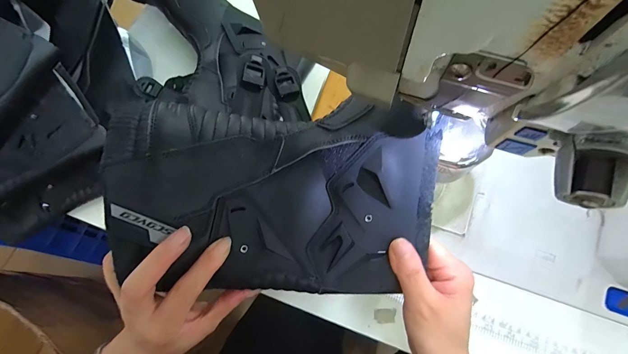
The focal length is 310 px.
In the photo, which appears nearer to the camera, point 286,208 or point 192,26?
point 286,208

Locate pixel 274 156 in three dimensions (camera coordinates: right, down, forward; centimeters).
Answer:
(-3.2, -1.7, 25.3)

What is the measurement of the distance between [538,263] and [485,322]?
0.10 m

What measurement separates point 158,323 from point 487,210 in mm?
387

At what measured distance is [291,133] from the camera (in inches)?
10.30

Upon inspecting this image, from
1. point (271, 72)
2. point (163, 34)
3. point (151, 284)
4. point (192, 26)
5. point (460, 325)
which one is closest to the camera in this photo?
point (151, 284)

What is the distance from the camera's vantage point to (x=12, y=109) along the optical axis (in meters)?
0.36

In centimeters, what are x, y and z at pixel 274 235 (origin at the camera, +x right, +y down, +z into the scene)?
(-3.2, 4.8, 24.7)

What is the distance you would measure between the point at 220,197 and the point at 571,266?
416mm

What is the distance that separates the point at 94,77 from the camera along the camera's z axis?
45.5cm

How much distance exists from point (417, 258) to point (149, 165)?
0.695 feet

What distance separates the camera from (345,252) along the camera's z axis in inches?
9.71

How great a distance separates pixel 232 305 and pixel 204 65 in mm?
330

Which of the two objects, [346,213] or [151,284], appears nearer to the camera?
[151,284]

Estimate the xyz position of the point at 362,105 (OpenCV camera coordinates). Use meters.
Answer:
(0.043, -0.062, 0.265)

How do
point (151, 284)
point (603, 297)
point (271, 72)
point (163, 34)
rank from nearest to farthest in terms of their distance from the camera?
point (151, 284) → point (271, 72) → point (603, 297) → point (163, 34)

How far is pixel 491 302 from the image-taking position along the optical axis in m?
0.37

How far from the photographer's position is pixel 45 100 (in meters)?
0.39

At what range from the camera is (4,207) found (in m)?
0.39

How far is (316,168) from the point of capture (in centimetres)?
25.6

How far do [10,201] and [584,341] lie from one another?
71.0 cm

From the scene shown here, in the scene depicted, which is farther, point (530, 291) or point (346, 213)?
point (530, 291)

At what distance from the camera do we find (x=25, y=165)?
0.38 m
